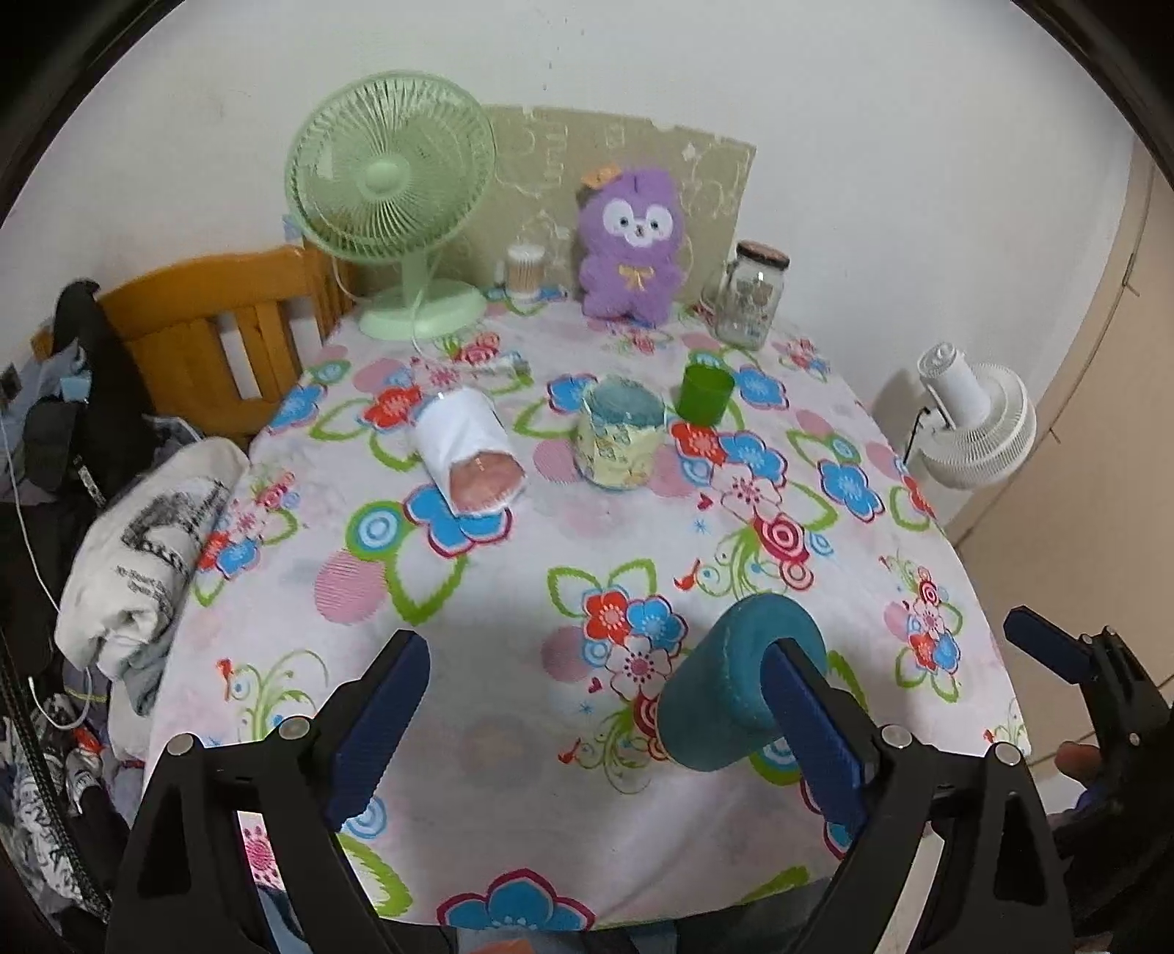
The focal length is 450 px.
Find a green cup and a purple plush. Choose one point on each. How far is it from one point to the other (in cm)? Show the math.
Green cup: pixel (706, 385), depth ≈ 43.1 cm
Purple plush: pixel (633, 223), depth ≈ 48.5 cm
Gap in the image plane ≈ 24.6 cm
Depth gap = 48.5 - 43.1 = 5.4 cm
Straight-line distance = sqrt(gap in the image plane^2 + depth gap^2) = sqrt(24.6^2 + 5.4^2) = 25.2 cm
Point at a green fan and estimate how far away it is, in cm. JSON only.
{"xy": [389, 166], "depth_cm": 29.0}
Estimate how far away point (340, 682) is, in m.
0.231
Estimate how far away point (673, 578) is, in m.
0.311
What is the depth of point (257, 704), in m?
0.206
